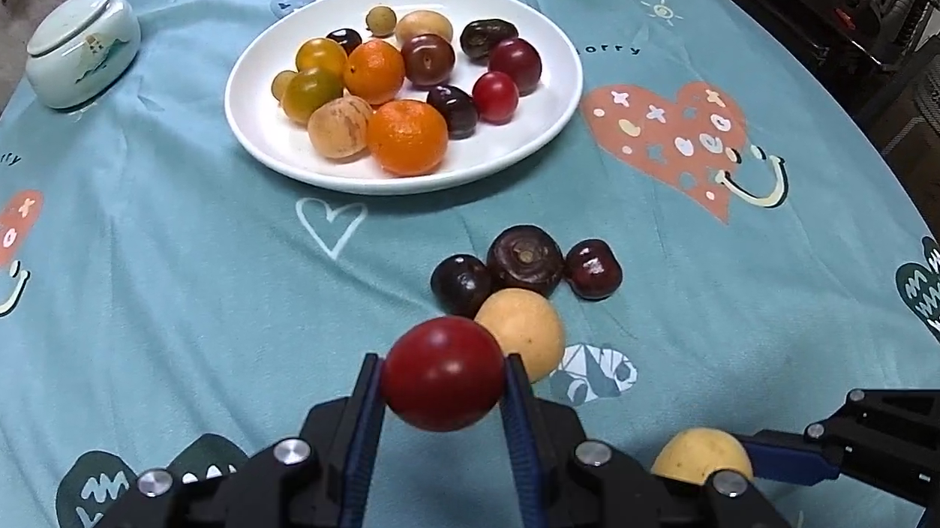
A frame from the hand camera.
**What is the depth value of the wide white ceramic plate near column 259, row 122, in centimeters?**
29.4 centimeters

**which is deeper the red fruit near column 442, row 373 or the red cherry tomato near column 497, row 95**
the red cherry tomato

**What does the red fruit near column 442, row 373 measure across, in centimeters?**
3.0 centimeters

